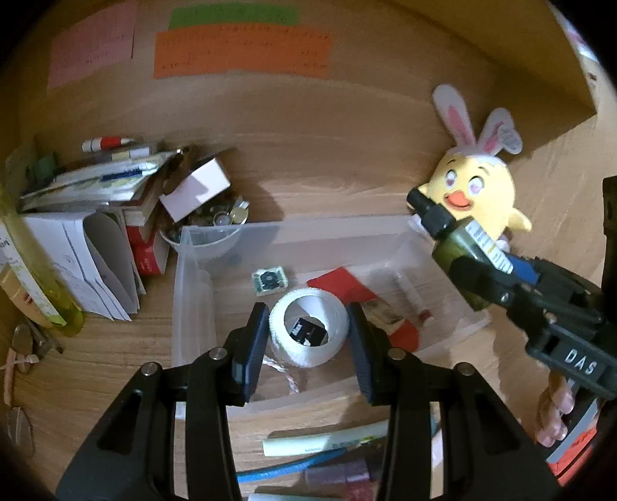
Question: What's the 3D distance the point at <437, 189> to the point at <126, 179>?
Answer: It's about 39.2 cm.

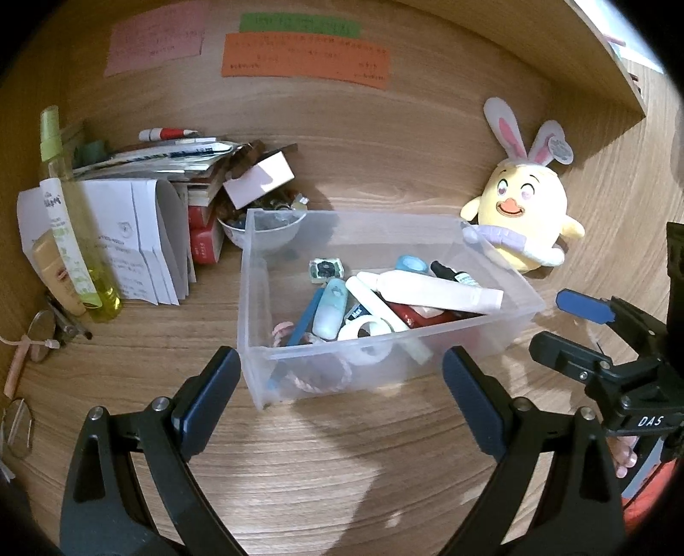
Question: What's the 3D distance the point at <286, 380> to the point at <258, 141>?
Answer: It's about 25.1 cm.

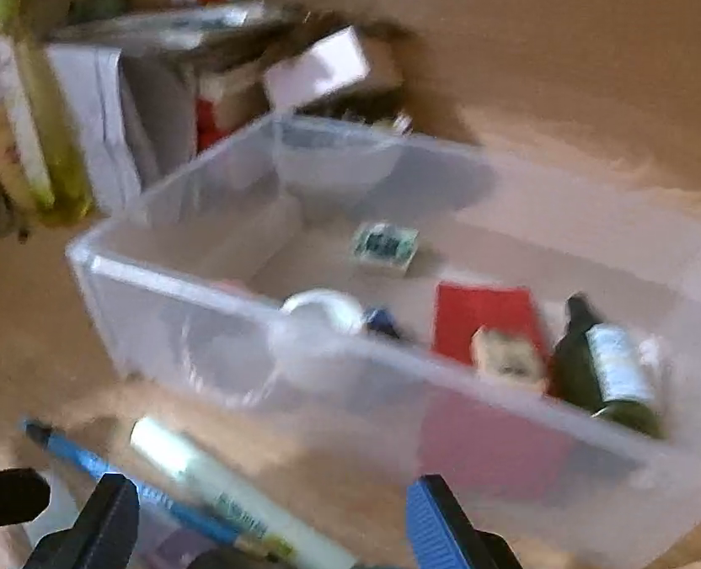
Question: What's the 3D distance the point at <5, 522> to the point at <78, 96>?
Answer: It's about 29.3 cm.

